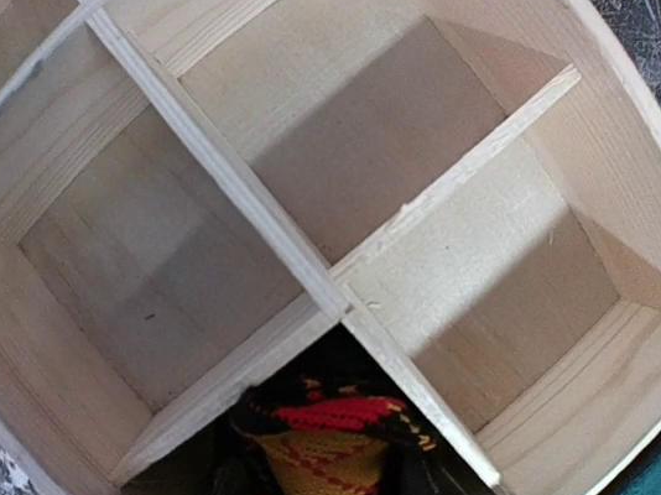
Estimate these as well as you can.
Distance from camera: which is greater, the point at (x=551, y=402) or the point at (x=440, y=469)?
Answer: the point at (x=551, y=402)
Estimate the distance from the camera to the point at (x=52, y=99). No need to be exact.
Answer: 8 cm
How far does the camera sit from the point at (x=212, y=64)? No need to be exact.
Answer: 11 cm
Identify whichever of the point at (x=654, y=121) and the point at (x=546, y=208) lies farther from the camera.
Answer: the point at (x=546, y=208)
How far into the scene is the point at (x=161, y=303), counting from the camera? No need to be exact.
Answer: 12 cm
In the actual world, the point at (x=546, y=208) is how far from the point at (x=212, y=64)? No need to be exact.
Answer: 11 cm
